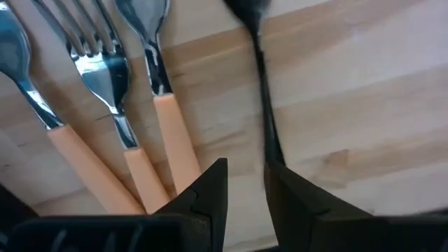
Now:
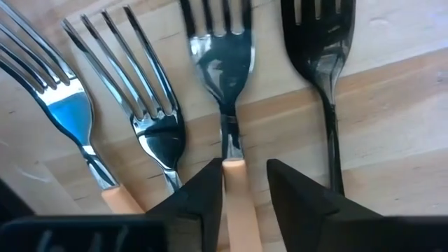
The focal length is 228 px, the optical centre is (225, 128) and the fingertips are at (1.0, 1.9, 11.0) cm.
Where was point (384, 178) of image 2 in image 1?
[308, 115]
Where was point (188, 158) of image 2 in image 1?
[134, 97]
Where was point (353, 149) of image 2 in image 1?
[281, 88]
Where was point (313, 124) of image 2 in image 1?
[246, 64]
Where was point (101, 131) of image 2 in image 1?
[42, 70]
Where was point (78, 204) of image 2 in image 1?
[23, 150]
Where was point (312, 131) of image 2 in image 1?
[245, 72]
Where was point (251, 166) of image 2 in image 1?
[190, 104]
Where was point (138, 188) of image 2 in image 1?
[87, 130]
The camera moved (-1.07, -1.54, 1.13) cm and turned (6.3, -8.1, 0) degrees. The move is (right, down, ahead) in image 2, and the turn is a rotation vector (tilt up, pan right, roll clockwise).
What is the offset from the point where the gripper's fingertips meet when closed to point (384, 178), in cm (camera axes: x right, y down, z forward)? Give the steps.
In image 1: (308, 115)
Lens distortion: small
Without the rotation = (308, 115) rotated by (-6.3, 8.1, 0) degrees = (347, 140)
Parallax in y = 140 - 178 = -38 px
Pixels from centre = 140 - 128 = 12 px
Depth = (focal length * move down - pixels from centre * move ahead) / parallax = (228 * (-1.54) - 12 * 1.13) / (-38) = (-351.12 - 13.56) / (-38) = -364.68 / (-38) = 9.6 cm
Right of the camera = (x - centre x) * depth / focal length = (384 - 225) * 9.6 / 228 = 6.7 cm
Down from the camera = (y - centre y) * depth / focal length = (178 - 128) * 9.6 / 228 = 2.1 cm
From the fingertips = (right, down, depth) - fingertips = (6.7, 2.1, 9.6) - (1.0, 1.9, 11.0) = (5.7, 0.2, -1.4) cm
Between the fingers? no
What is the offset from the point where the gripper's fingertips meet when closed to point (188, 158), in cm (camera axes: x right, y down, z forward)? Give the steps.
In image 1: (134, 97)
Lens distortion: small
Without the rotation = (134, 97) rotated by (-6.3, 8.1, 0) degrees = (170, 123)
Parallax in y = 123 - 158 = -35 px
Pixels from centre = 123 - 128 = -5 px
Depth = (focal length * move down - pixels from centre * move ahead) / parallax = (228 * (-1.54) - (-5) * 1.13) / (-35) = (-351.12 - (-5.65)) / (-35) = -345.47 / (-35) = 9.9 cm
Right of the camera = (x - centre x) * depth / focal length = (188 - 225) * 9.9 / 228 = -1.6 cm
Down from the camera = (y - centre y) * depth / focal length = (158 - 128) * 9.9 / 228 = 1.3 cm
From the fingertips = (right, down, depth) - fingertips = (-1.6, 1.3, 9.9) - (1.0, 1.9, 11.0) = (-2.6, -0.6, -1.1) cm
Between the fingers? maybe
